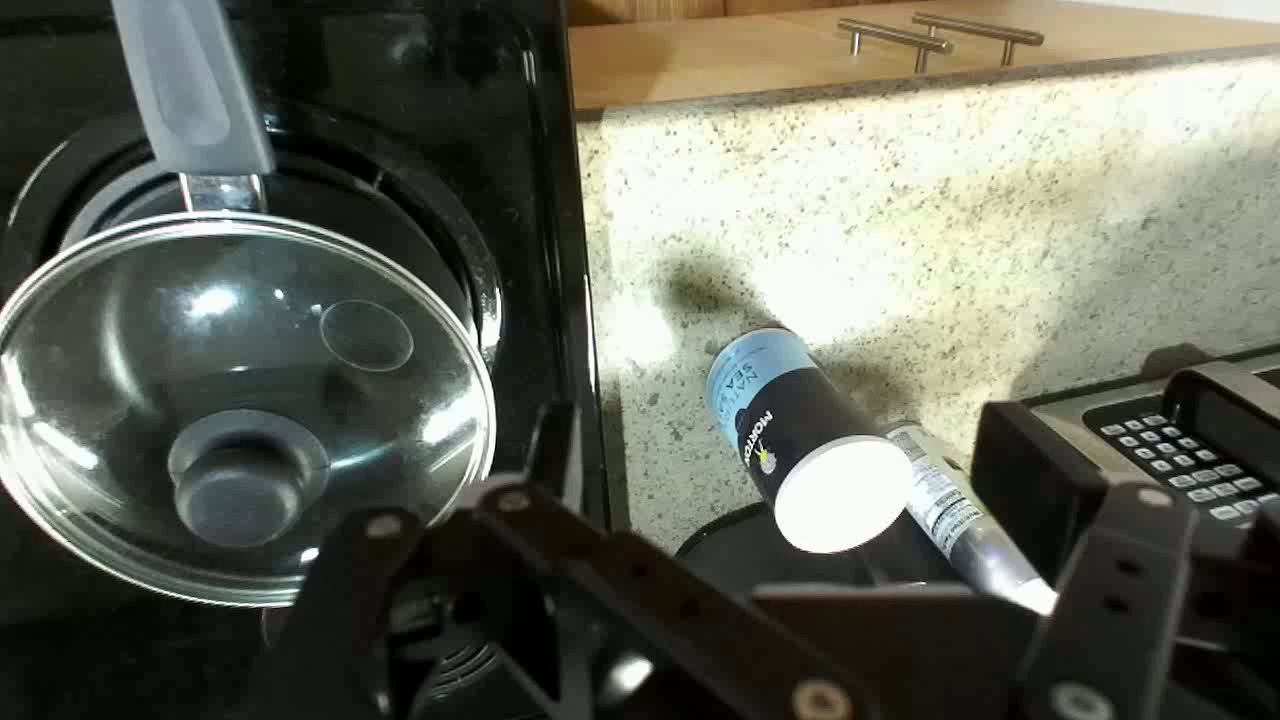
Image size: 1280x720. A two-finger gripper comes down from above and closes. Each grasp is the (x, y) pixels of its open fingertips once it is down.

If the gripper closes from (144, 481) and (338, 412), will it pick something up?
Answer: Yes

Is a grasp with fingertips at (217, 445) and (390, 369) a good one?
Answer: No

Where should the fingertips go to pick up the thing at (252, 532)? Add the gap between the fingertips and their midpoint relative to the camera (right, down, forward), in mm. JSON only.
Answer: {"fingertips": [[158, 492], [349, 433]], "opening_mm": 82, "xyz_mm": [-170, 44, 321]}

